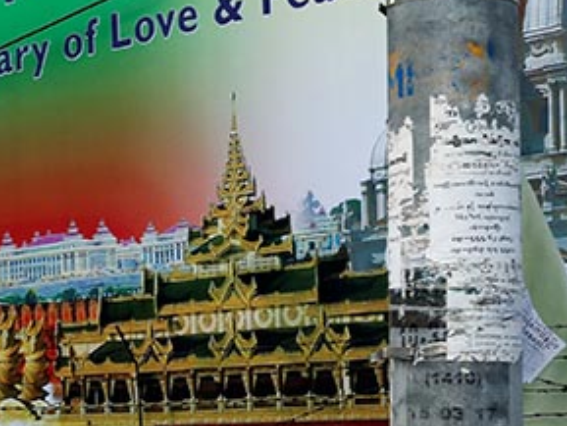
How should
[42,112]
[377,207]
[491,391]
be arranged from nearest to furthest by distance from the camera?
[491,391], [377,207], [42,112]

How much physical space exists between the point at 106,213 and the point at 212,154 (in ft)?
2.69

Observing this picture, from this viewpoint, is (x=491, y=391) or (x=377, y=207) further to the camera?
(x=377, y=207)

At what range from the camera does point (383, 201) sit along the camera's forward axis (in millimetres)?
8153

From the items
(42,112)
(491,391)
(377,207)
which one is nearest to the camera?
(491,391)

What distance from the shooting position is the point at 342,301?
8298 mm

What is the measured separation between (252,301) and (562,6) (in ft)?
7.34

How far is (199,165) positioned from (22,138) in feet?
4.45

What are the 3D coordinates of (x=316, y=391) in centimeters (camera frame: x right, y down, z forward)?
(15, 79, 836)

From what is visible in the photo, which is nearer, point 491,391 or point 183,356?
point 491,391

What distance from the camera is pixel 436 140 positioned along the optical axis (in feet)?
13.5

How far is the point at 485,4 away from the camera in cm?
411

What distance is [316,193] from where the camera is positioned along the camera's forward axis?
8363 mm

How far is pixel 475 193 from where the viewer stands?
4.11 m

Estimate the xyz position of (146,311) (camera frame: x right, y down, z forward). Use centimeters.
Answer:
(-66, 48, 917)

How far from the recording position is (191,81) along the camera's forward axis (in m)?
8.90

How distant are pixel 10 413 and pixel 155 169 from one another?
1.73m

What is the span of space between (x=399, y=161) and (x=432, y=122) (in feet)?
0.45

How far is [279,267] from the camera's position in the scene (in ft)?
27.8

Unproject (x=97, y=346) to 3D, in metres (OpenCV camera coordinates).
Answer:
(-0.93, 0.67, 9.43)

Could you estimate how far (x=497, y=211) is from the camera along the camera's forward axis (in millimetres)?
4131

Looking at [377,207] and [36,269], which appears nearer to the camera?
[377,207]

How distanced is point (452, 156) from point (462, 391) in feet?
1.69
